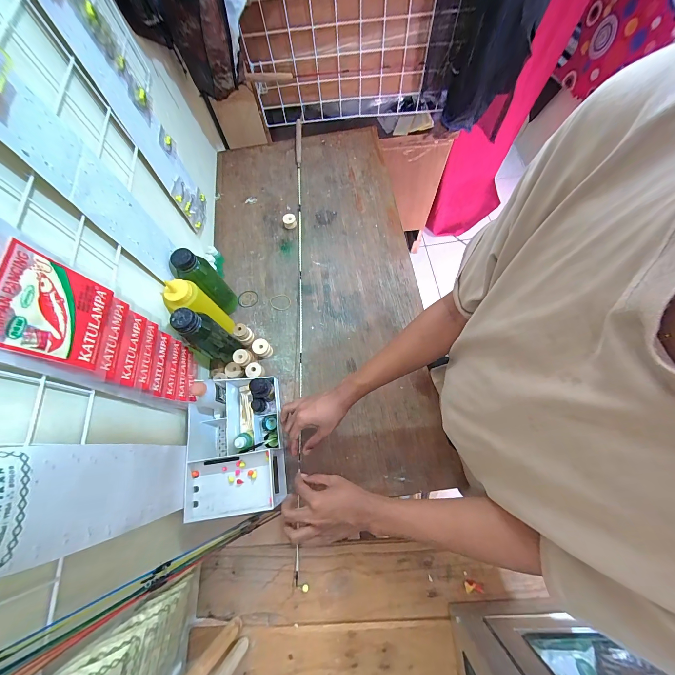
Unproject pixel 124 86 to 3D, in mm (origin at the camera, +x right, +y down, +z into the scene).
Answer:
(-326, -385, 438)

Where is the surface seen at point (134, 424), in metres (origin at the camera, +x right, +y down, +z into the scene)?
(-0.289, 0.124, 0.408)

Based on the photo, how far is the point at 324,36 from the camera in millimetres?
742

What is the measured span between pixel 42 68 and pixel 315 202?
0.55 m

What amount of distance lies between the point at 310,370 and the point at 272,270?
0.28m

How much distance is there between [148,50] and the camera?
1.833ft

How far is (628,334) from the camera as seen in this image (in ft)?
0.56

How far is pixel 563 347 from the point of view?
0.728 feet

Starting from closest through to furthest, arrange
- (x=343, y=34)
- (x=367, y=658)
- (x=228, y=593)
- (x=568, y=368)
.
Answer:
1. (x=568, y=368)
2. (x=367, y=658)
3. (x=228, y=593)
4. (x=343, y=34)

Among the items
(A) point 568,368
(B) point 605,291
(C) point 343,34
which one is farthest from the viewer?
(C) point 343,34

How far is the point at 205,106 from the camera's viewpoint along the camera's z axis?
31.28 inches

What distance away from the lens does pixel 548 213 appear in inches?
9.14

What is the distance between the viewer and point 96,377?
0.32 m

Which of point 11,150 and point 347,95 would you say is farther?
point 347,95

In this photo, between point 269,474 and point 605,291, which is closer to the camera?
point 605,291

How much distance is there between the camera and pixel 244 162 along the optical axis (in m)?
0.84

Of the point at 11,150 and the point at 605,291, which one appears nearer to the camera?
the point at 605,291

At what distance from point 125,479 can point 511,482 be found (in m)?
0.42

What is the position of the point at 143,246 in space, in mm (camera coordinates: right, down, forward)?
(-308, -145, 453)

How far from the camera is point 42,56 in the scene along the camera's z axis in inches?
13.09

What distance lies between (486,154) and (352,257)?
1356 mm

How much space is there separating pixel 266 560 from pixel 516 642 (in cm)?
33.1

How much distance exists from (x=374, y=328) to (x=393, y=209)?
0.34 meters
